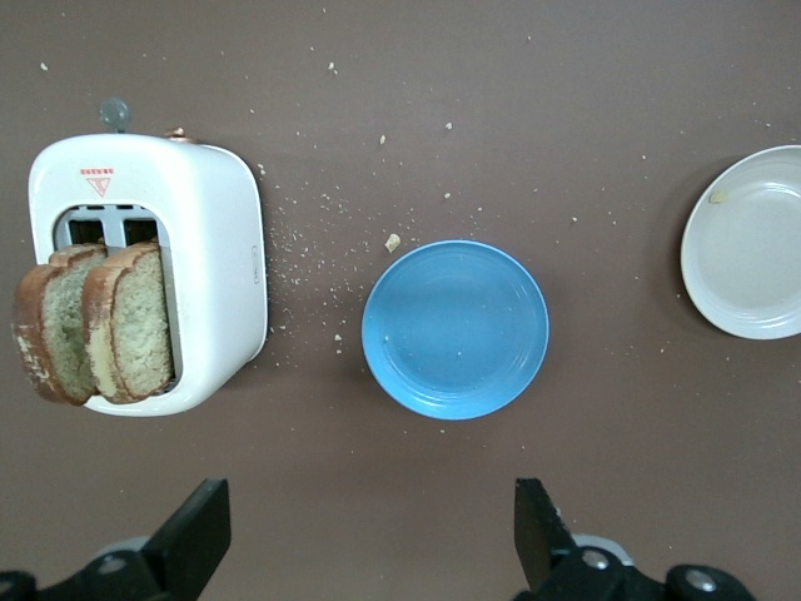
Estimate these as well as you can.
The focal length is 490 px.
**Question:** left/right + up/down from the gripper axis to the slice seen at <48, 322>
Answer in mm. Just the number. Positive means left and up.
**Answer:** [+221, +39]

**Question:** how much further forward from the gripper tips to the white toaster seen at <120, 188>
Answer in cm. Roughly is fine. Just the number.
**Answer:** 20

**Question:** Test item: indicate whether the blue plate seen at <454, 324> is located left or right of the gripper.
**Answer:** right

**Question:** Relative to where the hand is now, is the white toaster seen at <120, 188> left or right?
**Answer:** left

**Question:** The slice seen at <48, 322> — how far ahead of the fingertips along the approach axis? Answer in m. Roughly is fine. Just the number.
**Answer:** 0.15

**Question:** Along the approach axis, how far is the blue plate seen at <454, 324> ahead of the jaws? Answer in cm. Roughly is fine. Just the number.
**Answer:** 37

